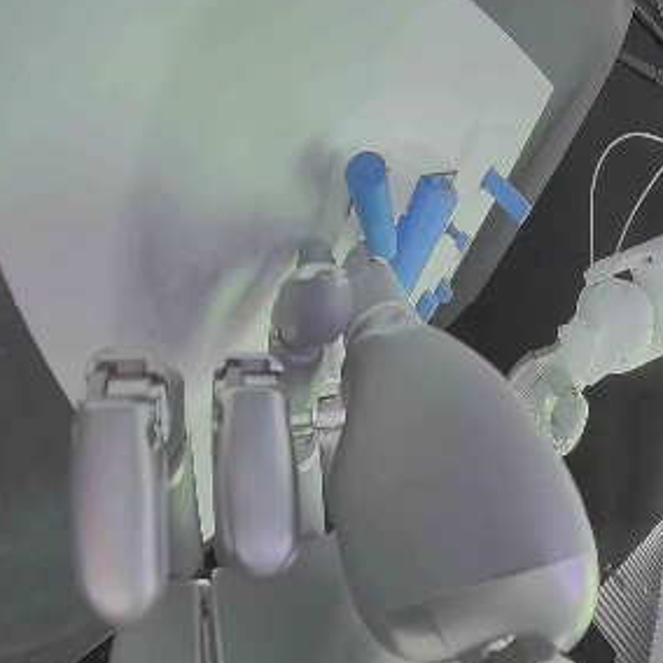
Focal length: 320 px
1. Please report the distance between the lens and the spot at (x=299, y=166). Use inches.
4.3 inches
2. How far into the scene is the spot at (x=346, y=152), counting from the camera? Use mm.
120 millimeters
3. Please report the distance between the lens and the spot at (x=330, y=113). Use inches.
4.0 inches
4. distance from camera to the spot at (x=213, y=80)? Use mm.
70 millimeters
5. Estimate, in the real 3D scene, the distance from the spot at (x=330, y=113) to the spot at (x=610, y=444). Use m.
1.064 meters
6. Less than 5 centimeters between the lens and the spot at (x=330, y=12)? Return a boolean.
False
